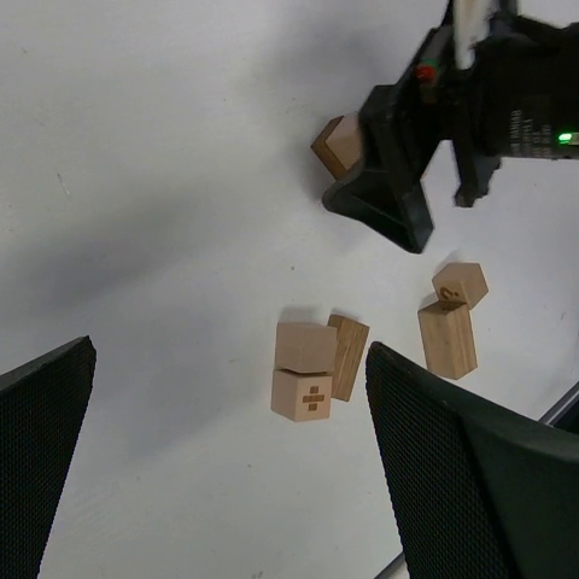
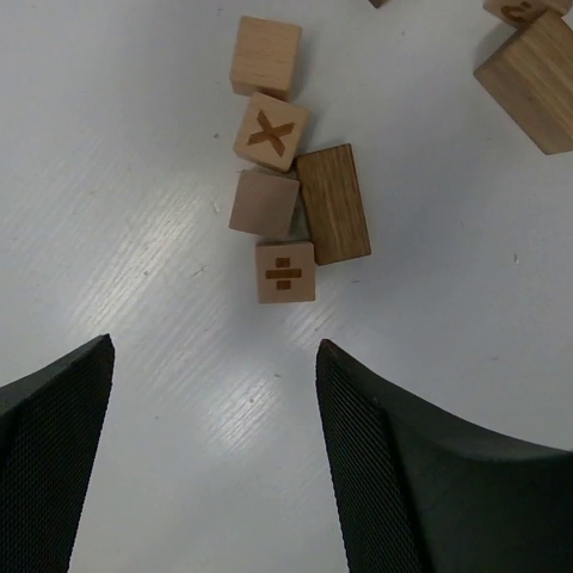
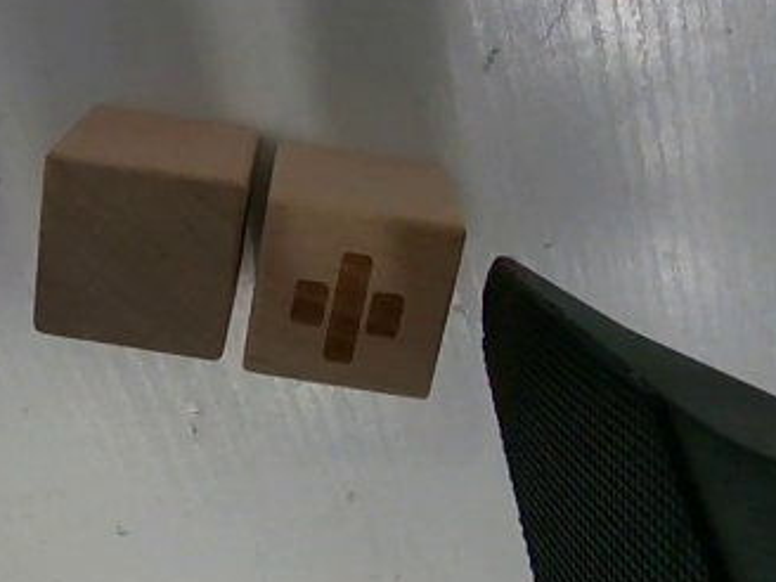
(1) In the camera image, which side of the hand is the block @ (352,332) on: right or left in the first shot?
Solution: right
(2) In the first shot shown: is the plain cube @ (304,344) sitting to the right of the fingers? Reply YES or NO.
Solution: YES
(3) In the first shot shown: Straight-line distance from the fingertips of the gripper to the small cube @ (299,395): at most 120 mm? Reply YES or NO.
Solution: NO
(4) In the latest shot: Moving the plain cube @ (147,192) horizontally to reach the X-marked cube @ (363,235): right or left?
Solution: right
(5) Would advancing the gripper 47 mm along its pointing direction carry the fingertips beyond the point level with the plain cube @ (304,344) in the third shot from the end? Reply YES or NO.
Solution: NO
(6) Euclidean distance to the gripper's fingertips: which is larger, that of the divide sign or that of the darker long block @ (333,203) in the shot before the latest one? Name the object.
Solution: the darker long block
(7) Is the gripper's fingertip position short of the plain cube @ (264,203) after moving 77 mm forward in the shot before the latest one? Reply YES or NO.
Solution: YES
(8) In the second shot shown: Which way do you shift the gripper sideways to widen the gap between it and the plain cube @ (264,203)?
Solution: left
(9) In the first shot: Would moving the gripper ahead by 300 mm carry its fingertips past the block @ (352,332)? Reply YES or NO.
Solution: YES
